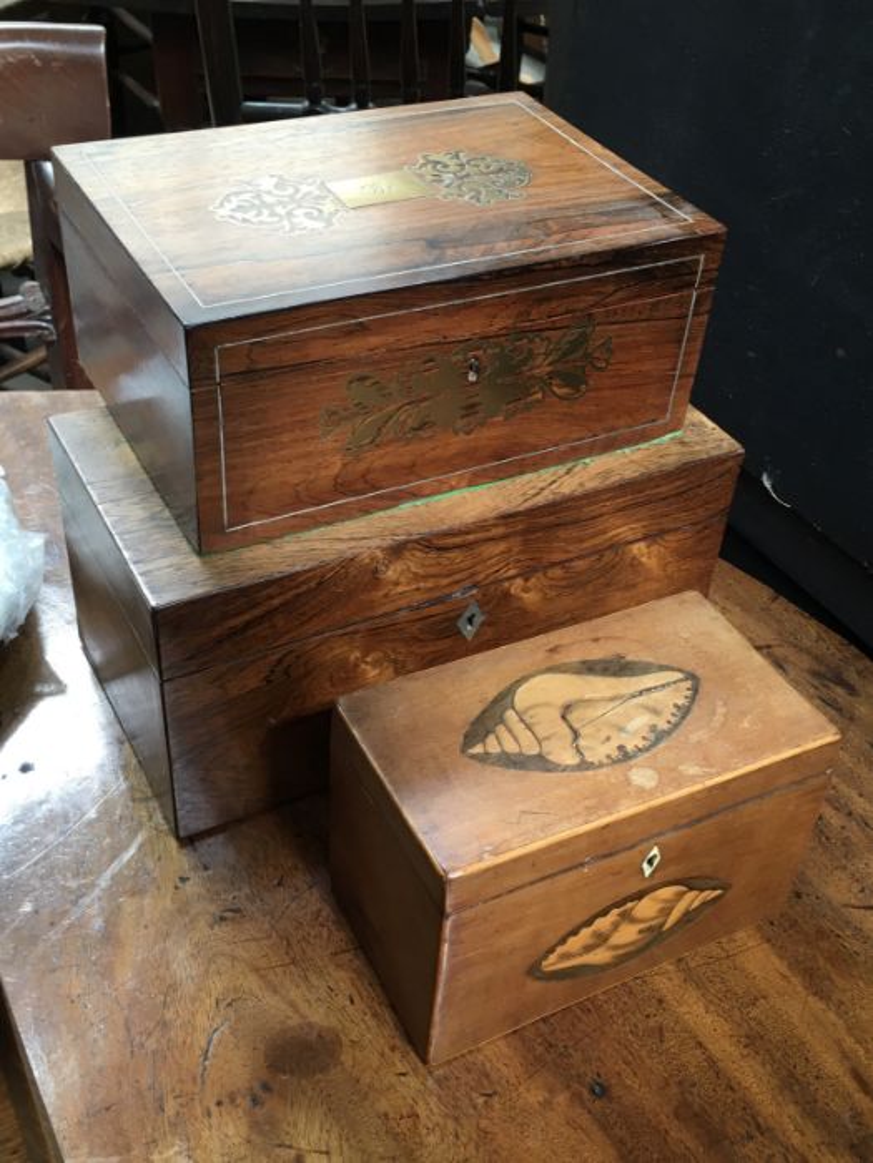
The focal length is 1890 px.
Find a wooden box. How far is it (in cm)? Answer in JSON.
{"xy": [351, 598], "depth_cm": 102.0}
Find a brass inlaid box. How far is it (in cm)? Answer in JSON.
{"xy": [374, 308], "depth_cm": 95.3}
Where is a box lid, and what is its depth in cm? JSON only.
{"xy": [360, 203], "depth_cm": 102.4}
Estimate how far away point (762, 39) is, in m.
1.321
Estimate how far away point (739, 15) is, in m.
1.337
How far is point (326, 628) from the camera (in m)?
1.024
